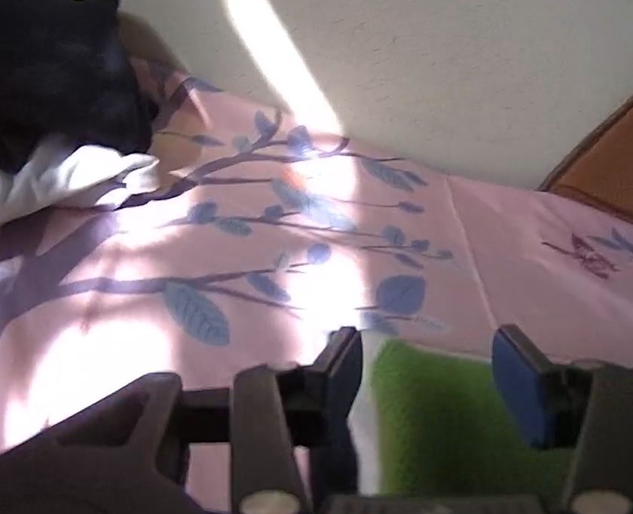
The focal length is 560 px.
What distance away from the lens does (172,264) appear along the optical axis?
1.014 feet

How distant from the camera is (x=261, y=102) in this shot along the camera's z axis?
0.495 meters

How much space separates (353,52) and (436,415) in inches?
13.57

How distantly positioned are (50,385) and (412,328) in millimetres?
209

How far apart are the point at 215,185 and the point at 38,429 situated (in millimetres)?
224

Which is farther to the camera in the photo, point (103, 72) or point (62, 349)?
point (103, 72)

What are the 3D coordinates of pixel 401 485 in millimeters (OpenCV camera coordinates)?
(27, 81, 187)

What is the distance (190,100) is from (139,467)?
16.76 inches

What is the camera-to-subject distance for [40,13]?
329 millimetres

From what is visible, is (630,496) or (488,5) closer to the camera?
(630,496)

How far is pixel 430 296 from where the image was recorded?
368 millimetres

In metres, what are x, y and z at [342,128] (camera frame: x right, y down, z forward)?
(0.023, -0.118, 0.513)

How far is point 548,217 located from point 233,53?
13.22 inches

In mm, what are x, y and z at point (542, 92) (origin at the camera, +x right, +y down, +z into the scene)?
(211, -157, 488)

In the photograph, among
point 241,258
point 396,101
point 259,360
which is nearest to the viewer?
point 259,360

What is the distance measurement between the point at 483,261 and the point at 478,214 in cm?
7.4

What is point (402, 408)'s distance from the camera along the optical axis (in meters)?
0.218

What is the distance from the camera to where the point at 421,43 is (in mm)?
462

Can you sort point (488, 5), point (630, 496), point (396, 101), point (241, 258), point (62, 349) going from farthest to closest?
point (396, 101) > point (488, 5) > point (241, 258) > point (62, 349) > point (630, 496)

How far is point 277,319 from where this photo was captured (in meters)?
0.305

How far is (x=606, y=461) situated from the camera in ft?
0.212

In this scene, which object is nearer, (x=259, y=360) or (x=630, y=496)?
(x=630, y=496)

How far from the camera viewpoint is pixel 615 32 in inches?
17.51
